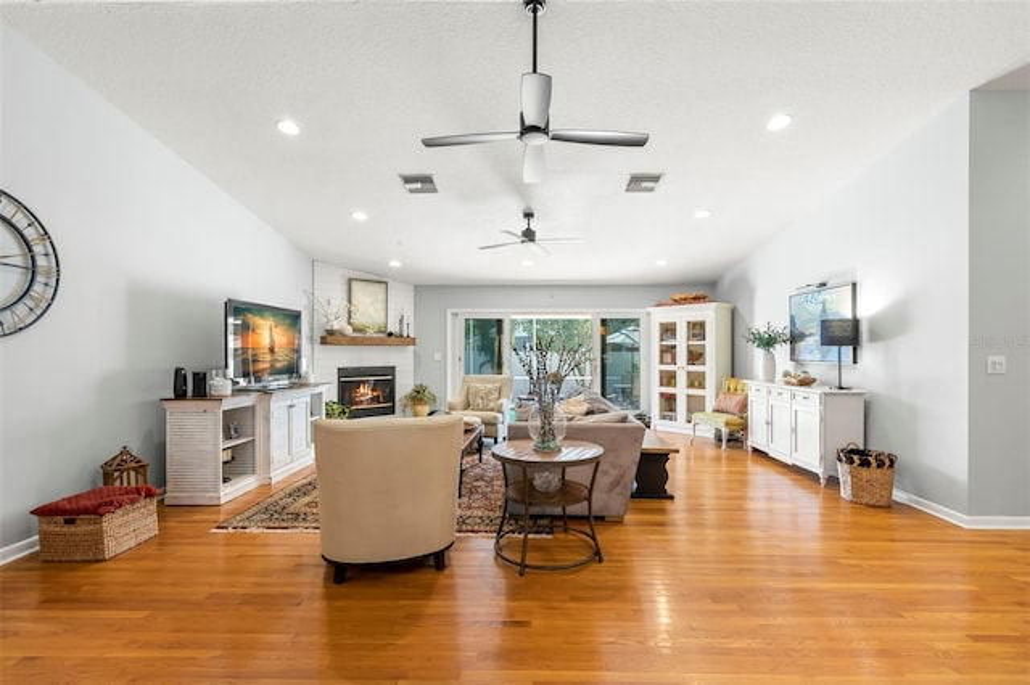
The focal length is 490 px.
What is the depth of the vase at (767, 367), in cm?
569.5
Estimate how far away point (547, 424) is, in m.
2.900
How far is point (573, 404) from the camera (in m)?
4.717
